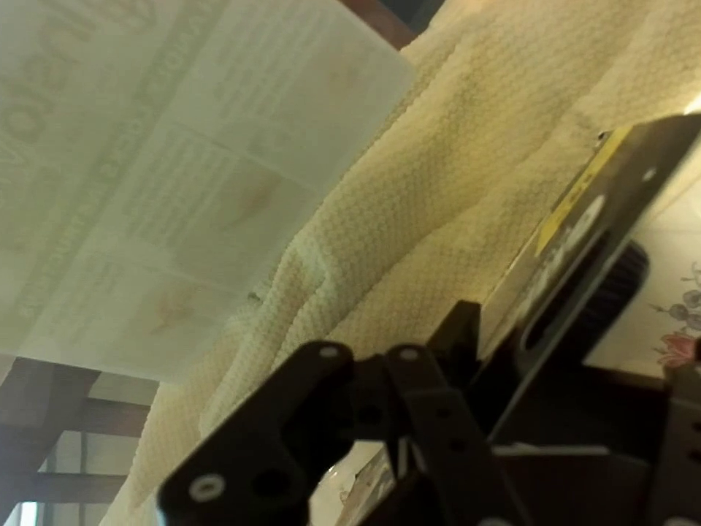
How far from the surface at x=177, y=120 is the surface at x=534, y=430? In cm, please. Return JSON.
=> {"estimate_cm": 12.3}
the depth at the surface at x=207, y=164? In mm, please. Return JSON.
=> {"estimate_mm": 157}
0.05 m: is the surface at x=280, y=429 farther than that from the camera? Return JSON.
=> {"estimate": true}
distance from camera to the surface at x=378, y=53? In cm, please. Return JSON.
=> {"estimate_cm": 15.4}
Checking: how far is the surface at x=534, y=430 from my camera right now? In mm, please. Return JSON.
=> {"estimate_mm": 131}
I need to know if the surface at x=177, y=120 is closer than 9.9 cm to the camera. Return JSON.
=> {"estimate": false}
